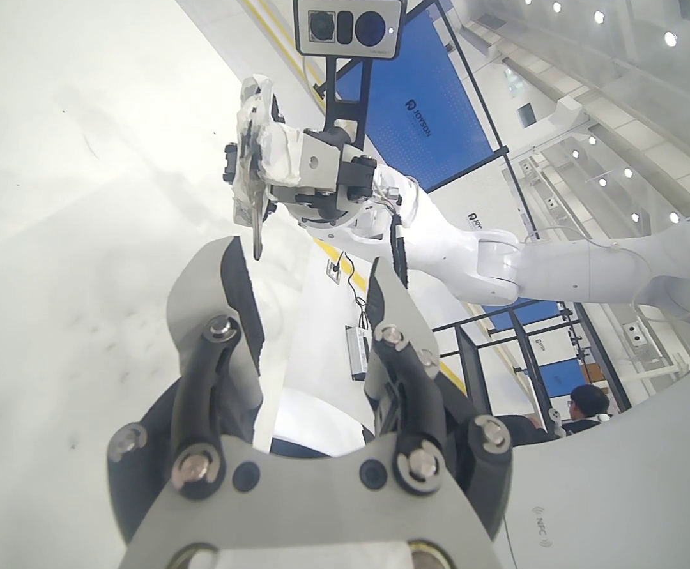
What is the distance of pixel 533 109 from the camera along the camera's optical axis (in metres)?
5.183

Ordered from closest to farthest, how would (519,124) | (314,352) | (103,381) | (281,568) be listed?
(281,568), (103,381), (314,352), (519,124)

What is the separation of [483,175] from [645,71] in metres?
3.492

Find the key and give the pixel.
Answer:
(257,234)

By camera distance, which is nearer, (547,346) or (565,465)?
(565,465)

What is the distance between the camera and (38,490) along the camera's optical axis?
15.8cm

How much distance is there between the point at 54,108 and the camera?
0.746 ft

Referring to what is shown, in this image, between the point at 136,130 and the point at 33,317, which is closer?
the point at 33,317

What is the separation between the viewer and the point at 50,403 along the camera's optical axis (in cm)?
17.7

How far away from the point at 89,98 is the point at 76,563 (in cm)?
37.4

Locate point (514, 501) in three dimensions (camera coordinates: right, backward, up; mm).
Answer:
(199, -369, -255)

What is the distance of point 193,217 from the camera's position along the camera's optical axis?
325mm

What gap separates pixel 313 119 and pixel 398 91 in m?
0.806

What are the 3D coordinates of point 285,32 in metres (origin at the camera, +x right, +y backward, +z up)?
(-0.504, -2.430, 2.177)

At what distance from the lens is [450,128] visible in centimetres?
286.6

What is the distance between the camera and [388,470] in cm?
6.5

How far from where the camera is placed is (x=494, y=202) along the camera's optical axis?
3.663m

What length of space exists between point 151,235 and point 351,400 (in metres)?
1.439
